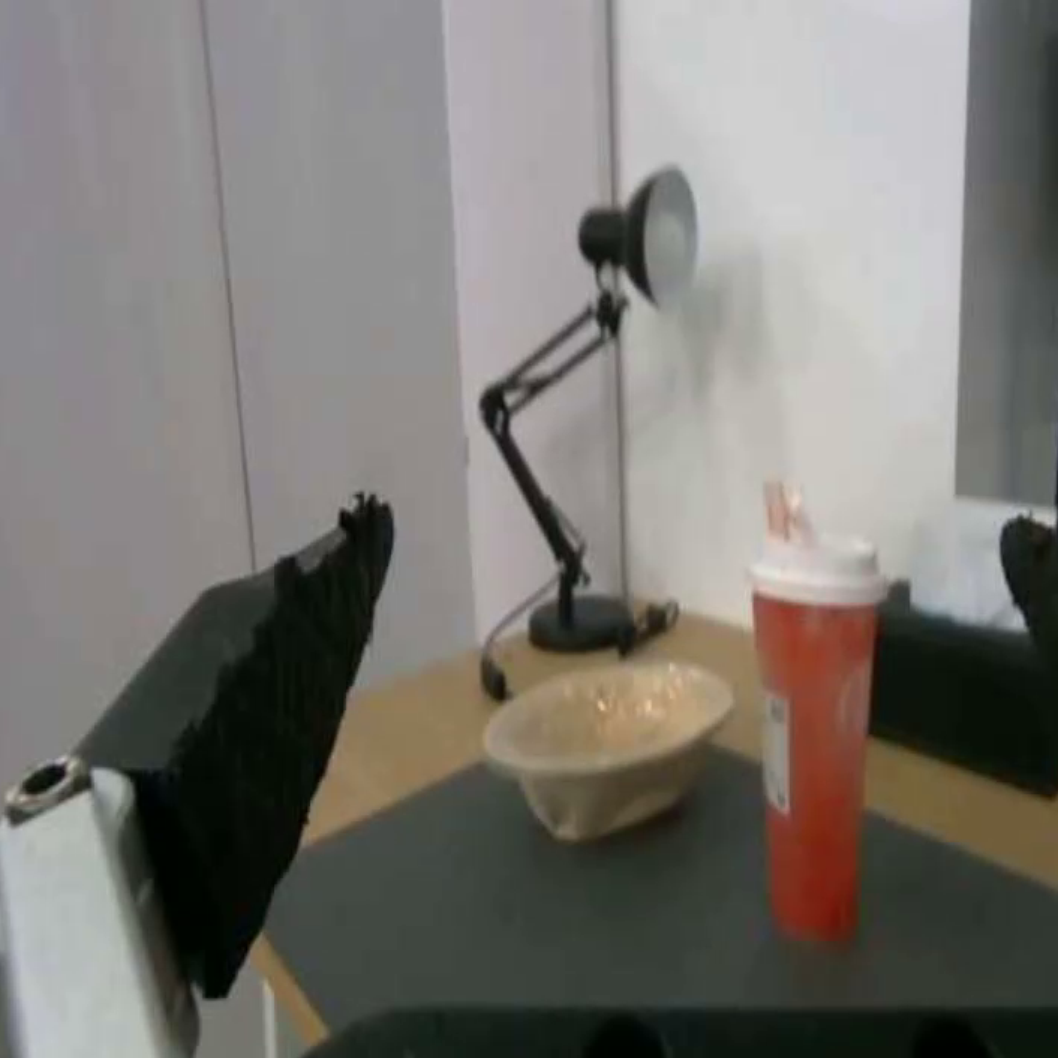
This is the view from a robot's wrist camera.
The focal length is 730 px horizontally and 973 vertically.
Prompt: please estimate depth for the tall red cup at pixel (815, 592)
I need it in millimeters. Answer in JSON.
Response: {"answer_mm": 417}

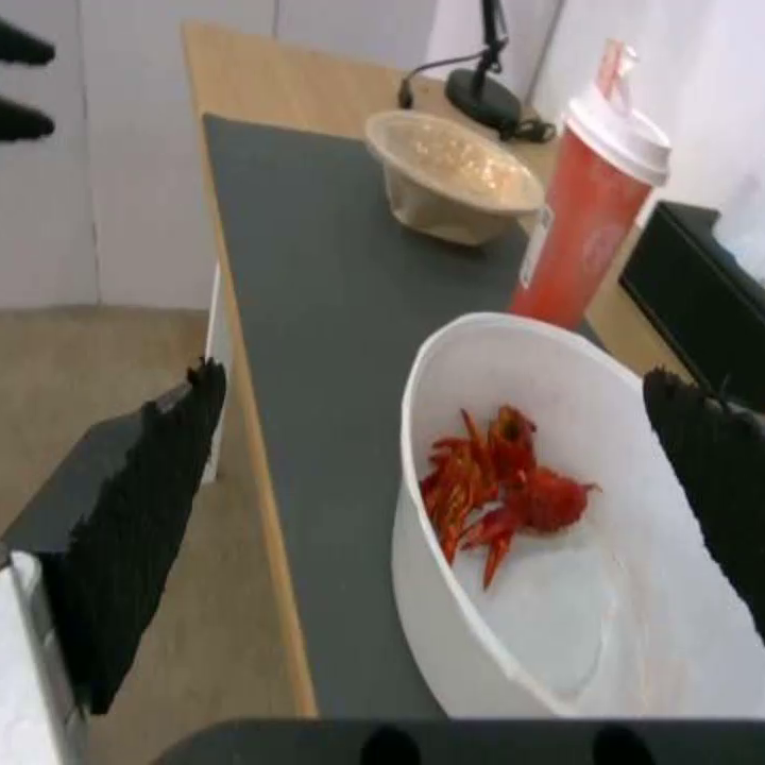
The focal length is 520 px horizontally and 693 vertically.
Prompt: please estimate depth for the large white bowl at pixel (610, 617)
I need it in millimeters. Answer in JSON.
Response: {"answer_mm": 353}

